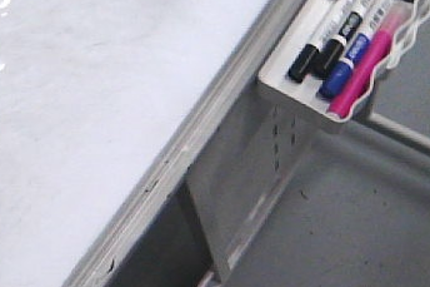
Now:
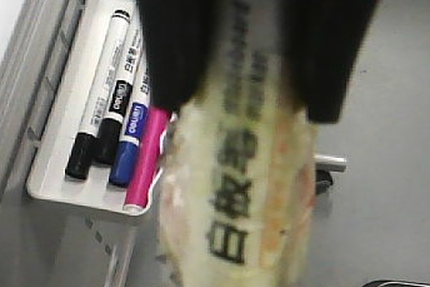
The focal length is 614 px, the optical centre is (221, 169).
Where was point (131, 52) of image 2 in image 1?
out of view
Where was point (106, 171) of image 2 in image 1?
[319, 81]
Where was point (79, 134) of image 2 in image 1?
[307, 45]
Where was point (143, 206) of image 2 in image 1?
[342, 117]
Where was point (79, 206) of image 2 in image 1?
[291, 99]
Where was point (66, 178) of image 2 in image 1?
[286, 77]
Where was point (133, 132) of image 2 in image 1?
[352, 56]
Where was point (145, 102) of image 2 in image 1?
[369, 35]
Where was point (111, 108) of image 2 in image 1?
[340, 32]
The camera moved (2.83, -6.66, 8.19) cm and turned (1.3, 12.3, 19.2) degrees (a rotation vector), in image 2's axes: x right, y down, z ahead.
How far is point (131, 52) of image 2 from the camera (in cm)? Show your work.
Same point in image 1: out of view, so can't triangulate
Depth ≈ 47.1 cm
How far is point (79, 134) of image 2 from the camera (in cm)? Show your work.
Same point in image 1: (307, 45)
Lens distortion: small
With the camera's turn undone = (307, 45) rotated by (-1.3, -12.3, -19.2) degrees = (134, 60)
Shift in y = 60 - 134 = -74 px
Pixels from centre = 60 - 169 = -109 px
Depth = (focal length × move down - pixels from centre × move ahead) / shift = (614 × (-6.66) - (-109) × 8.19) / (-74) = (-4089.24 - (-892.71)) / (-74) = -3196.53 / (-74) = 43.2 cm
